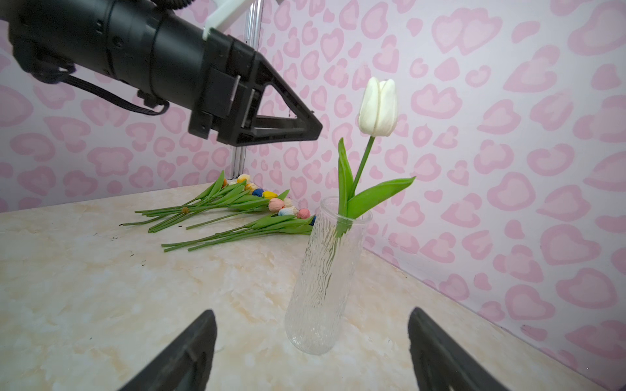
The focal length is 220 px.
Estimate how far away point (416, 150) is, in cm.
52.0
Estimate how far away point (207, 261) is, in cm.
41.5
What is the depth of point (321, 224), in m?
0.26
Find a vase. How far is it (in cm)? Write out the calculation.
Position in the image: (314, 315)
Endpoints: (300, 268), (350, 283)
Apparent size = √((350 − 300)² + (283 − 268)²) = 52 px
True size ≈ 6.8 cm
Depth = focal length × true size ÷ apparent size = 220 × 6.8 ÷ 52 = 28.8 cm
